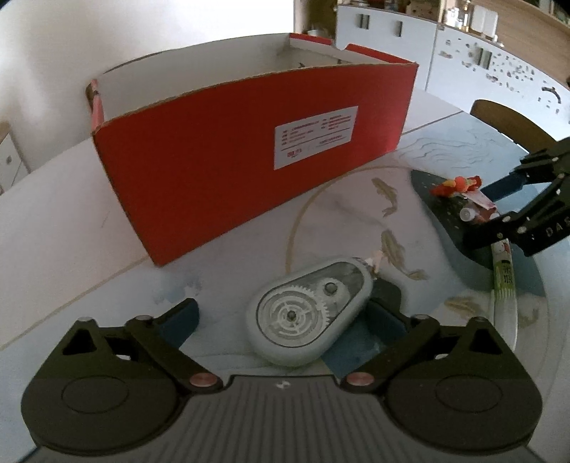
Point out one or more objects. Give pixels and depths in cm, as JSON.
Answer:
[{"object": "red cardboard box", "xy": [249, 171], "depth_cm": 17.0}]

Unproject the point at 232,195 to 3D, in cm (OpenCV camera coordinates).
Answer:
(-3.3, -2.8, 17.5)

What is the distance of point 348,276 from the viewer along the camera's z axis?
0.155m

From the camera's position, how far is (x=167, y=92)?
27.0 centimetres

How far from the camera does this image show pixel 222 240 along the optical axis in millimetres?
193

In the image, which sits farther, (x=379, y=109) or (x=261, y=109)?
(x=379, y=109)

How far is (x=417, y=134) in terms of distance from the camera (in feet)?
1.040

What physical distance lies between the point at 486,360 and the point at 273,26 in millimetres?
1356

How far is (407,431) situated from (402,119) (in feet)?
0.934

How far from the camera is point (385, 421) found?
0.141 ft

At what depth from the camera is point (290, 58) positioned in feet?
1.096

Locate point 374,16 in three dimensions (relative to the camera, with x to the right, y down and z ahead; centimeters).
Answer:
(78.4, -187.3, 157.9)

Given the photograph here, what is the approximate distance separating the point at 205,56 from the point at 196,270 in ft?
0.880

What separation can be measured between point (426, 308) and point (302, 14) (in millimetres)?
3263

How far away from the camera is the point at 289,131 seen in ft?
0.546

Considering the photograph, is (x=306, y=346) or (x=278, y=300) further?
(x=278, y=300)

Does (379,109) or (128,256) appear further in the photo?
(379,109)

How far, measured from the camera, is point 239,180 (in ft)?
0.559
